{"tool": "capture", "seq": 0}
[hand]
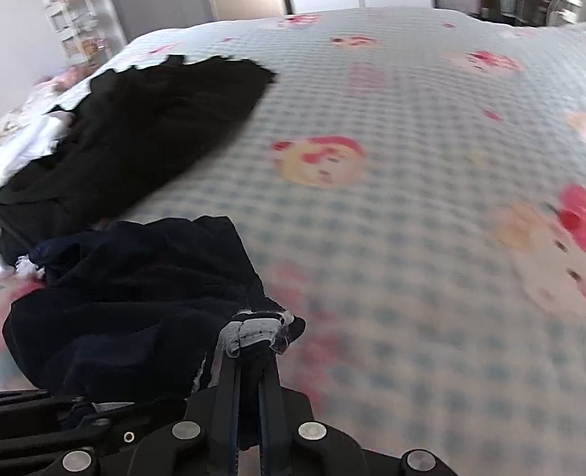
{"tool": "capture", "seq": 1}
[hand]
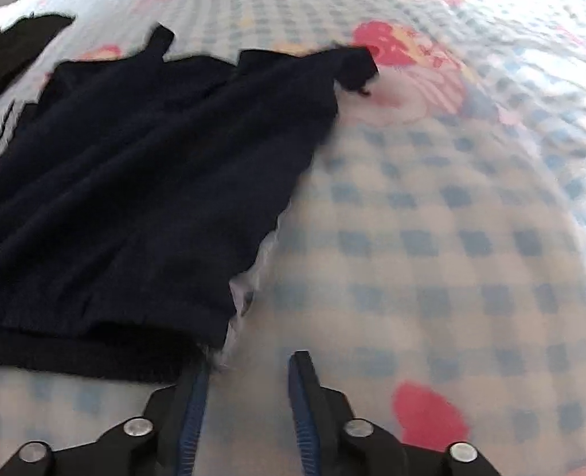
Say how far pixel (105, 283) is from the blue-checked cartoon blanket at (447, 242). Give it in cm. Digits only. 15.6
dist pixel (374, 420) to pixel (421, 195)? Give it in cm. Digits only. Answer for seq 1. 11.0
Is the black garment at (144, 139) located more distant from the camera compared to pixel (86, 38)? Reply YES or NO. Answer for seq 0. NO.
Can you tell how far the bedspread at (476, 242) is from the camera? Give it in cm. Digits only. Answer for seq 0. 29.6
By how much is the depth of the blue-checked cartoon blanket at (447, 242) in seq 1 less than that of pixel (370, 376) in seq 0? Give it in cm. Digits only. 6.8
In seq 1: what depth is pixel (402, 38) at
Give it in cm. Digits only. 30.9
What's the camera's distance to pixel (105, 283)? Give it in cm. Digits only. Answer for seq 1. 13.7
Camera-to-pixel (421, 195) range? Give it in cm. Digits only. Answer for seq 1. 17.1
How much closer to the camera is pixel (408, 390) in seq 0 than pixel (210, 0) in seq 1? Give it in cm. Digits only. 21.5
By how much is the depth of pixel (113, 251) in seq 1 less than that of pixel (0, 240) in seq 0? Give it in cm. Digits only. 16.8
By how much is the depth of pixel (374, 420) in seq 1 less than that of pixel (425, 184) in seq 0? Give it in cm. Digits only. 25.1
